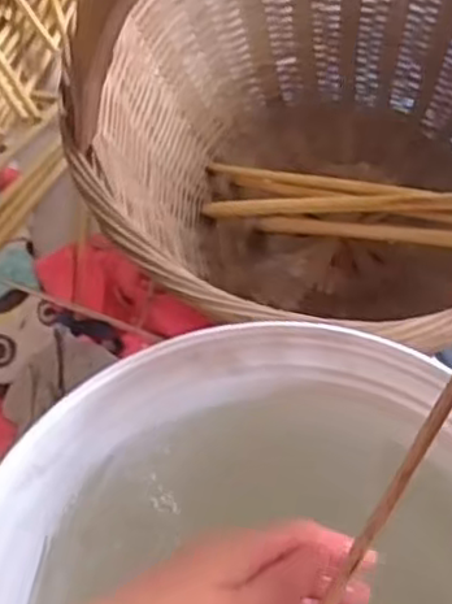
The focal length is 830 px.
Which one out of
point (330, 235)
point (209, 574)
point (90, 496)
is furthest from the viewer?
point (330, 235)

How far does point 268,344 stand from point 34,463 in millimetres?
127

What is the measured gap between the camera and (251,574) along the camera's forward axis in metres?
0.340

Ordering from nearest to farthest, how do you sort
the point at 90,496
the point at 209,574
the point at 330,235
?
1. the point at 209,574
2. the point at 90,496
3. the point at 330,235

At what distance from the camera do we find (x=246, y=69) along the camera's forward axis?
83.2 cm

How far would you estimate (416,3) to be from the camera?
778mm

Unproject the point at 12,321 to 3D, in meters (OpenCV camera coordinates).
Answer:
(-0.203, 0.020, 0.819)

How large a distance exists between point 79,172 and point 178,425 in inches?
8.30

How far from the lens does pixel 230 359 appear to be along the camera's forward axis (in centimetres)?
42.6

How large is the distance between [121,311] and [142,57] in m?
0.229

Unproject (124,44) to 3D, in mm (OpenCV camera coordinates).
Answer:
(-81, -206, 698)

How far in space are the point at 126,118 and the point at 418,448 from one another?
477 mm

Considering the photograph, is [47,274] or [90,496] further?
[47,274]

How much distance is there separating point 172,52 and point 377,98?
0.732 ft

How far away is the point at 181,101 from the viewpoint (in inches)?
31.35

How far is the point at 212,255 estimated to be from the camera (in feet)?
2.680

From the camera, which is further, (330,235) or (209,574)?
(330,235)

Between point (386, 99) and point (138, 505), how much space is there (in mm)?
545

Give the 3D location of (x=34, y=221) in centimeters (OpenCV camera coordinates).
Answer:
(-19.2, -8.0, 87.0)

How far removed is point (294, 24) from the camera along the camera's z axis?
821mm

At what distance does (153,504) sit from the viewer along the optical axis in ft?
1.578

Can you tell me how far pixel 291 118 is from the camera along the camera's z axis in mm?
864
